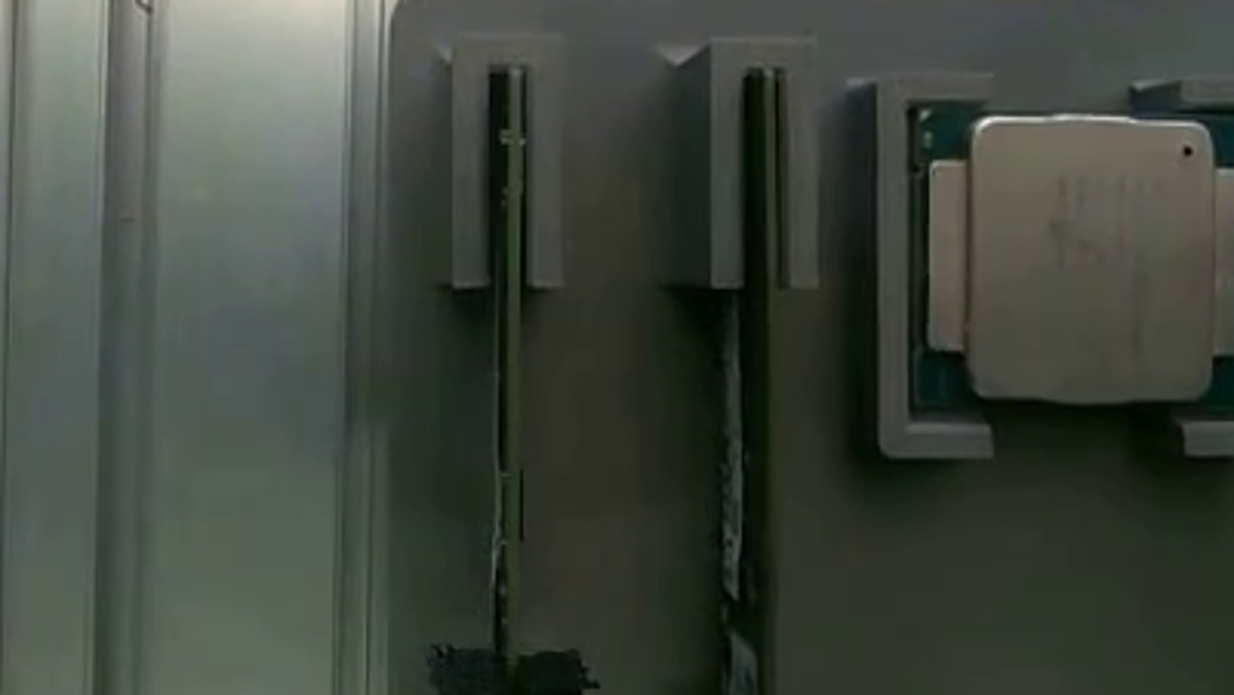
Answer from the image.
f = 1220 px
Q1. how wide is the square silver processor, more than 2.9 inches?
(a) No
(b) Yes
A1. (a) No

